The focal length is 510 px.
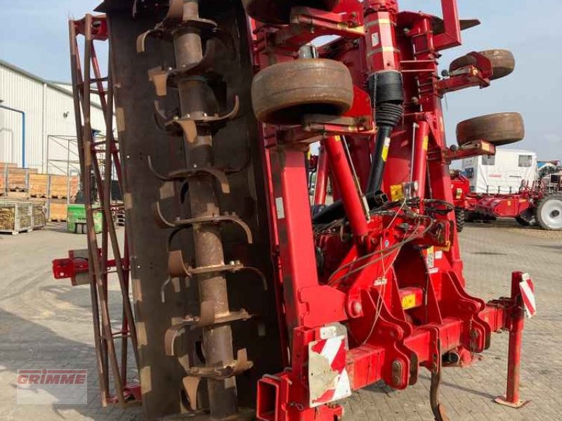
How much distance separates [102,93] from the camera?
3543 millimetres

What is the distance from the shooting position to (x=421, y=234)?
3408 mm

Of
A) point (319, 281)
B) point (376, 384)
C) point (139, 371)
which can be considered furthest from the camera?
point (376, 384)

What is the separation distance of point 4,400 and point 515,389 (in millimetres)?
4058

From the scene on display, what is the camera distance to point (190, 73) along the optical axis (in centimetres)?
276

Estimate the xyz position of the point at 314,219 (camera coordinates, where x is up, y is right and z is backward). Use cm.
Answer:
(-8, 27, -405)

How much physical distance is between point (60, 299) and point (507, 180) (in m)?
21.3

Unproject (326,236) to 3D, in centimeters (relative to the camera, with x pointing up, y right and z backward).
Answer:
(-19, 33, -373)

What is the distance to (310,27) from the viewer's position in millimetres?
2400

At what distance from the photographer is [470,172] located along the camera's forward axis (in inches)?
954

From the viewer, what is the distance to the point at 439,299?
4043 mm

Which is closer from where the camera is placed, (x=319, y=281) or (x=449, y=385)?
(x=319, y=281)

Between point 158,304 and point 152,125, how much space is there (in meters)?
1.15

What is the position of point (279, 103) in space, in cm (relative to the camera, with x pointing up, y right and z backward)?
(46, -1, -220)

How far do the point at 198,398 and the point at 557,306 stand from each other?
625 centimetres

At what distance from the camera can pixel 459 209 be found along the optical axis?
5.16m

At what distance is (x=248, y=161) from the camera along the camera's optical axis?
304 centimetres

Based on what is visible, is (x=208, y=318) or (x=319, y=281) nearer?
(x=208, y=318)

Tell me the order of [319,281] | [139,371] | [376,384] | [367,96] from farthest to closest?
[376,384]
[319,281]
[139,371]
[367,96]

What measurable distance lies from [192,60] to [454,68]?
278cm

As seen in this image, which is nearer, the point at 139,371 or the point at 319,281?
the point at 139,371

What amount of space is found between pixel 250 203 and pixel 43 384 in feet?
8.91

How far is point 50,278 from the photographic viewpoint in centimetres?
959
